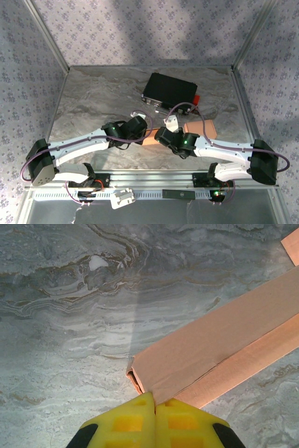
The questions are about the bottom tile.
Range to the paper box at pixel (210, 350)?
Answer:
The paper box at pixel (210, 350) sits 3.6 in from the camera.
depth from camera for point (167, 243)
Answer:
The estimated depth of point (167, 243) from the camera is 9.0 in.
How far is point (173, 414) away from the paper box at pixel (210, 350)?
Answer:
The 3D distance between point (173, 414) and the paper box at pixel (210, 350) comes to 1.5 in.
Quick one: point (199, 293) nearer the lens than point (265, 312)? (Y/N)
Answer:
N
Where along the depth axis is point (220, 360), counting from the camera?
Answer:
The distance from the camera to point (220, 360) is 3.4 in.
